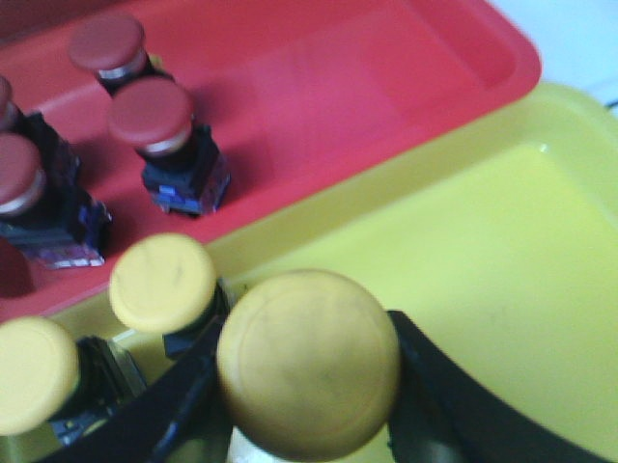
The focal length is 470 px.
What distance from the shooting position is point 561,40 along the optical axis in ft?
1.022

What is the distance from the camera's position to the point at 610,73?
0.967 ft

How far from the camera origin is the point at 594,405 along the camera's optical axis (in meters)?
0.211

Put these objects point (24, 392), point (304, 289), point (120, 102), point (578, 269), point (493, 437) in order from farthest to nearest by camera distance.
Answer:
1. point (578, 269)
2. point (120, 102)
3. point (24, 392)
4. point (304, 289)
5. point (493, 437)

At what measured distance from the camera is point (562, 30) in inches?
12.41

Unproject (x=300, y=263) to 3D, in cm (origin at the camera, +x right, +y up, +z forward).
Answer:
(-0.3, -2.3, 25.3)

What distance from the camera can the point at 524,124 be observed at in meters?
0.266

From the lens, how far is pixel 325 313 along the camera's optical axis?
0.092 m

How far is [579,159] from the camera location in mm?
259

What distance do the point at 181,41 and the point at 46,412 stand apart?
260 mm

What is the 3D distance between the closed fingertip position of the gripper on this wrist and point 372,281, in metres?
0.133

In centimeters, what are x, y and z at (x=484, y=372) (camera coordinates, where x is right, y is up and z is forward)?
(8.2, -7.0, 22.0)

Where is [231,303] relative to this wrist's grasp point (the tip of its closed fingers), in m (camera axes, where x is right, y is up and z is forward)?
(-0.038, -0.007, 0.105)

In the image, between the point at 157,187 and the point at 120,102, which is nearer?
the point at 120,102

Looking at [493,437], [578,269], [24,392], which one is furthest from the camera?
[578,269]

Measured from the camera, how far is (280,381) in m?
0.086

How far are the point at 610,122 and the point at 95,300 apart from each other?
0.882 feet

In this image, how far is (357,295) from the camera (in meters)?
0.096

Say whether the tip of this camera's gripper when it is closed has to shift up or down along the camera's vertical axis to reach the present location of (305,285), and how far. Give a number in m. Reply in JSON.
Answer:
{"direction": "up", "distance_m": 0.019}

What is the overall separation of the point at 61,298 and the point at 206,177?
3.46 inches

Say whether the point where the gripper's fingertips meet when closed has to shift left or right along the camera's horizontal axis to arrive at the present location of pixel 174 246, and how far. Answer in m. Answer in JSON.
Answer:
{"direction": "left", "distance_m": 0.052}

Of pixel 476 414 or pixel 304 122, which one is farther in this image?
pixel 304 122

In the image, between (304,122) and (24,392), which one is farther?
(304,122)

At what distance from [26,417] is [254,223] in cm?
11.9

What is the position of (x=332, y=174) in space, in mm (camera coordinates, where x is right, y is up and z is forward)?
(14, 24, 241)

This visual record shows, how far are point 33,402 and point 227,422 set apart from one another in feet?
0.310

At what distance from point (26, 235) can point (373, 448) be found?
0.606ft
